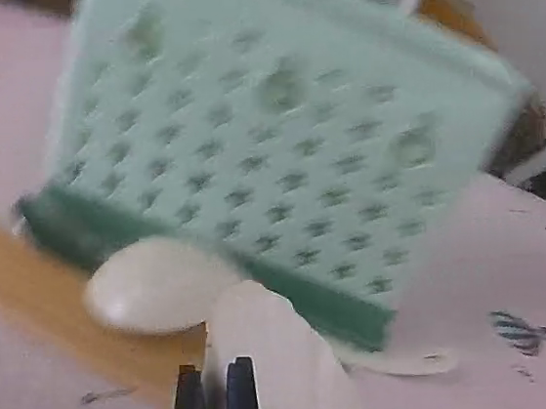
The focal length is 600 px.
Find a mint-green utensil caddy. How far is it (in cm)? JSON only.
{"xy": [267, 120], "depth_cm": 23.2}
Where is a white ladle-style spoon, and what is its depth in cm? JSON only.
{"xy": [154, 286], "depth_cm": 22.6}
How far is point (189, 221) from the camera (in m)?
0.26
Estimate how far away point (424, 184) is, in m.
0.23
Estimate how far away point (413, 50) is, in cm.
20.5
